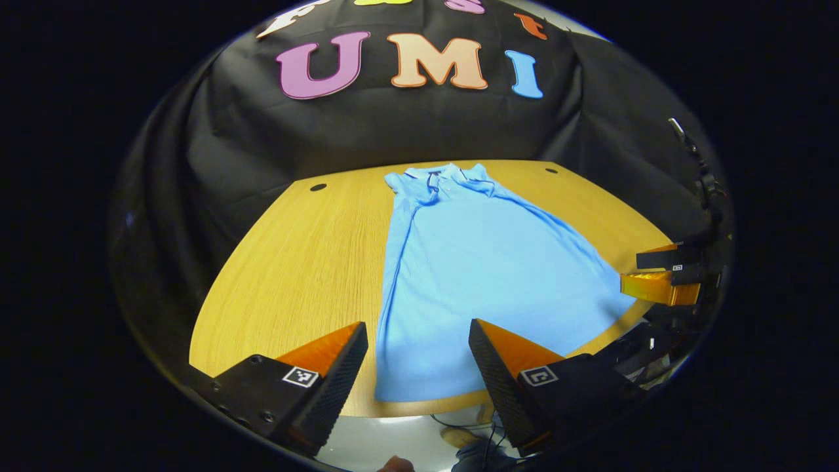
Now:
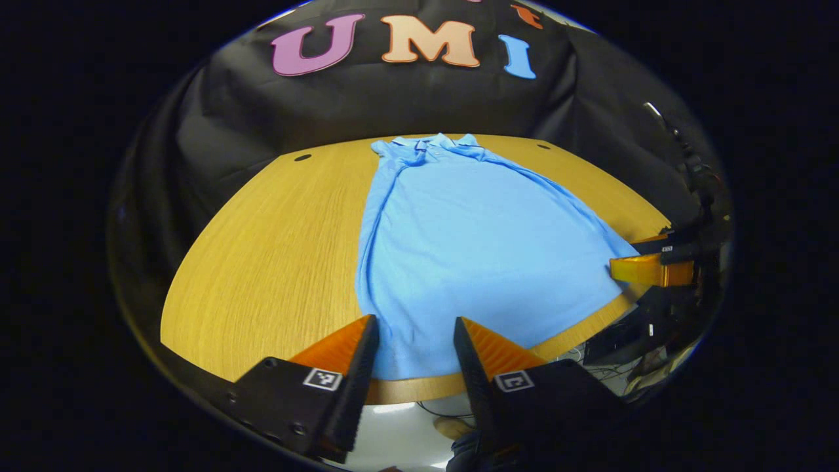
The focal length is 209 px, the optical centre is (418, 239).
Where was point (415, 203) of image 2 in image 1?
[430, 249]
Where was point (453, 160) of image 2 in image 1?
[464, 197]
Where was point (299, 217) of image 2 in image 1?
[324, 260]
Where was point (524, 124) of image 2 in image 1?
[532, 146]
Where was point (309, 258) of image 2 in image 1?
[339, 303]
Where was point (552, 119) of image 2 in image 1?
[560, 139]
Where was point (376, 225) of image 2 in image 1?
[396, 276]
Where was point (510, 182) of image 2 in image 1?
[518, 221]
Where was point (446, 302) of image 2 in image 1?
[456, 339]
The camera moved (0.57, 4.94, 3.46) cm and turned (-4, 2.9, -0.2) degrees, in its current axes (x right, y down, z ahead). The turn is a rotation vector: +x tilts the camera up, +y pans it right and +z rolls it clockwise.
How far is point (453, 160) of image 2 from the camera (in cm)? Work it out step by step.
Same point in image 1: (464, 197)
Lens distortion: too large to triangulate
Depth ~ 39.6 cm
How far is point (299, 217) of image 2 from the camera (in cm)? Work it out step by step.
Same point in image 1: (324, 260)
Lens distortion: too large to triangulate
Depth ~ 25.5 cm
